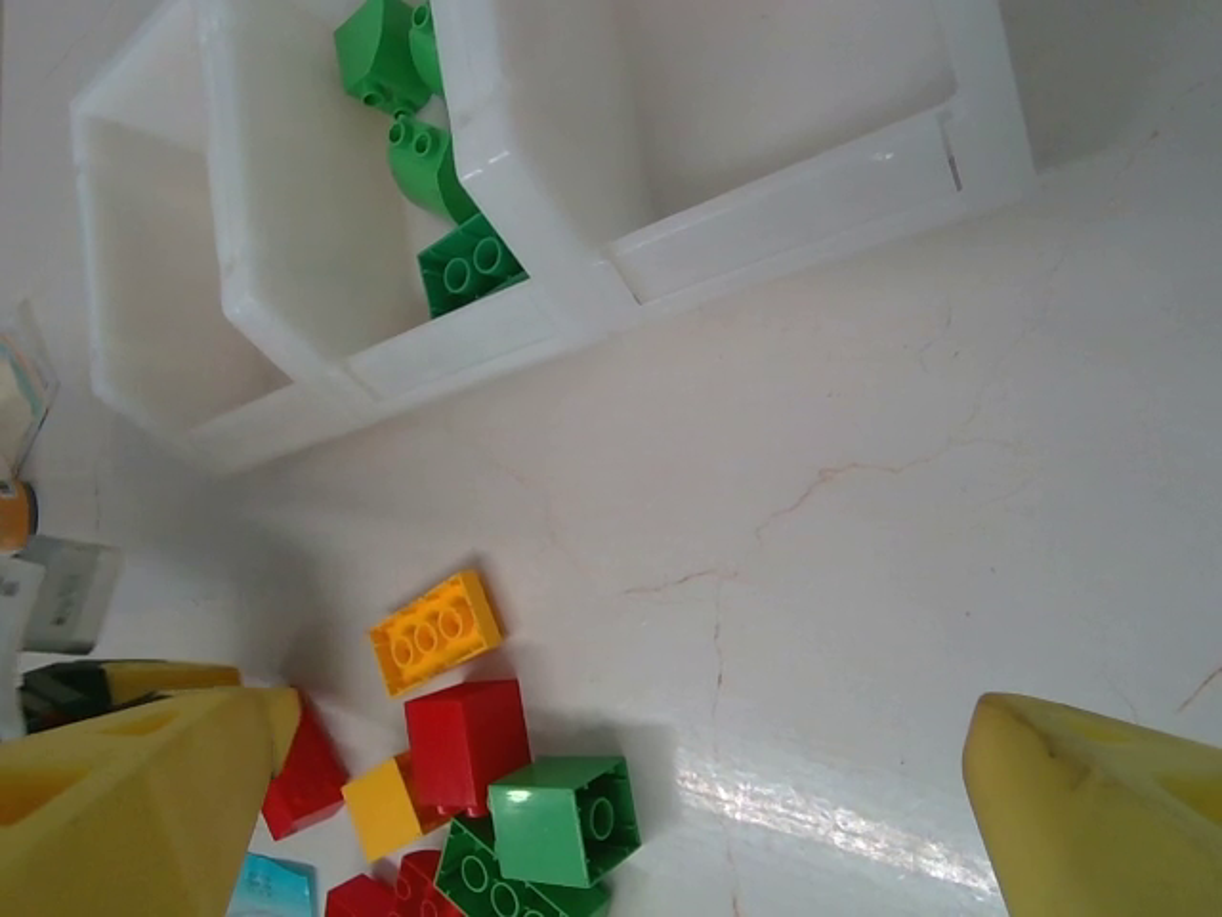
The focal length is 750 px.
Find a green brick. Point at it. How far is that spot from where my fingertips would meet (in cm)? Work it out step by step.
Where the fingertips would meet: pixel (618, 726), depth: about 9.4 cm
Green brick: pixel (562, 812), depth: about 24.2 cm
Forward = object depth - fingertip depth = 24.2 - 9.4 = 14.8 cm
Right of the fingertips: about -1.6 cm
Down from the fingertips: about 8.1 cm
Distance = sqrt(forward^2 + right^2 + down^2) = sqrt(14.8^2 + (-1.6)^2 + 8.1^2) = 16.9 cm
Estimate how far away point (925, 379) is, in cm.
21.1
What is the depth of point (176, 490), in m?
0.443
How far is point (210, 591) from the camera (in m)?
0.421
